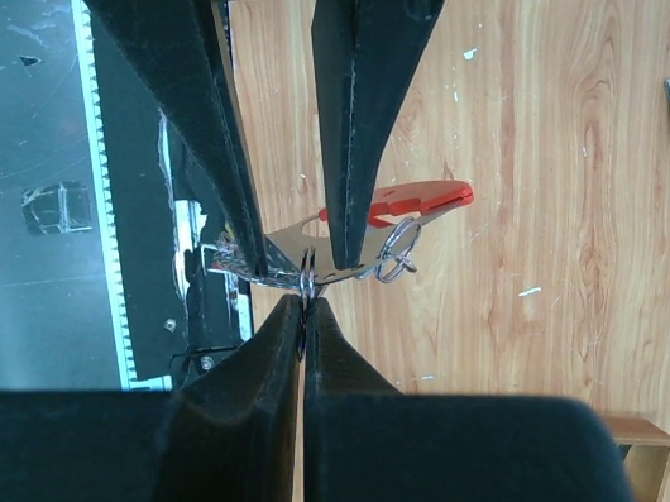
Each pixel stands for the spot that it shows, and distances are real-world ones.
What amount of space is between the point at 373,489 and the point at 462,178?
489mm

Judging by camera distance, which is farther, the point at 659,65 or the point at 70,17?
the point at 659,65

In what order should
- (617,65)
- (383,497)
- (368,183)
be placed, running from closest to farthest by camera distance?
1. (383,497)
2. (368,183)
3. (617,65)

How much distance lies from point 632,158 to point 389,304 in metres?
0.301

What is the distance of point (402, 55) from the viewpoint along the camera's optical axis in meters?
0.096

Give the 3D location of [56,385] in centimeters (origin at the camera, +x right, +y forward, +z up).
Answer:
(-26.8, 46.6, -12.9)

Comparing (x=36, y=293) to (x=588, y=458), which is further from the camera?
(x=36, y=293)

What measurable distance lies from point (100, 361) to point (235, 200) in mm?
421

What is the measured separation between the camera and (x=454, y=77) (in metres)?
0.474

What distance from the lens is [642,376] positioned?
1.884ft

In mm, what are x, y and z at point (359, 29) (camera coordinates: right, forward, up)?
(4, 89, 41)

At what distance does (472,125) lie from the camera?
48.6cm

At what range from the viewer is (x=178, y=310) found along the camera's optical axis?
0.470 meters

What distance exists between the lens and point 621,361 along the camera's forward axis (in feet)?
1.854

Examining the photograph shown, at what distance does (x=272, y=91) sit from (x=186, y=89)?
14.79 inches

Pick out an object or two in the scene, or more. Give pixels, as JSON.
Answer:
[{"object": "keyring", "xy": [306, 281]}]

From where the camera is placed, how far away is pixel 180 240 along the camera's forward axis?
0.459 metres

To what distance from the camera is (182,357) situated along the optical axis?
0.476m
